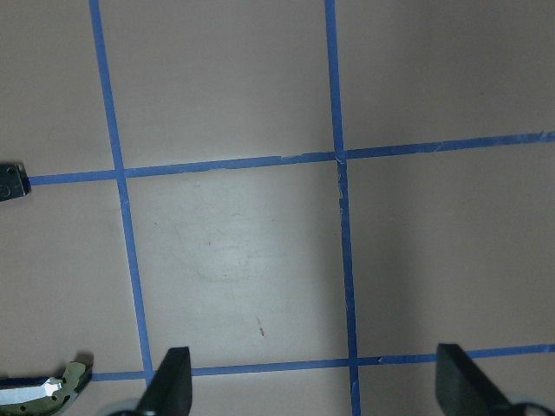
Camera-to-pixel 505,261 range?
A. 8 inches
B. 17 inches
B.

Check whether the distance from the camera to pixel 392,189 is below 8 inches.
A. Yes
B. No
B.

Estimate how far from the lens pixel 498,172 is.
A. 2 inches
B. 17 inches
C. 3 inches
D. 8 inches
B.

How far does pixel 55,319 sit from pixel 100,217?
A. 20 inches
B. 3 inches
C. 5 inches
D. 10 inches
C.

